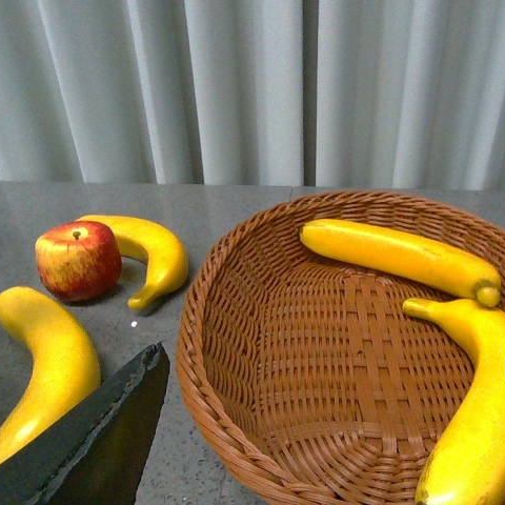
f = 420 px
**Horizontally in the photo, is the path from the apple to the banana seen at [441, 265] to the right or to the left?
a: left
b: right**
b

**width of the banana more than 70mm?
a: No
b: Yes**
a

